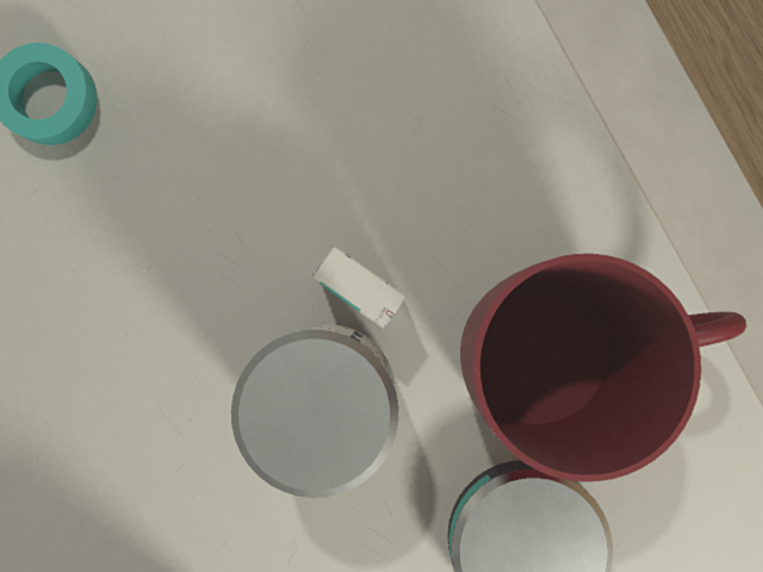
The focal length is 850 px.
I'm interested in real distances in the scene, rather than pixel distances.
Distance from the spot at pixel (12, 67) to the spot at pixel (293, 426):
26.2 cm
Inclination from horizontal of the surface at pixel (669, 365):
89 degrees
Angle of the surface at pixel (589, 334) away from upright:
90 degrees
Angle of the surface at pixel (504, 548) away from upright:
90 degrees
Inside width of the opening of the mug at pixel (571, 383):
9.1 cm
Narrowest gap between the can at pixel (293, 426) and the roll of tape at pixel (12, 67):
16.6 cm
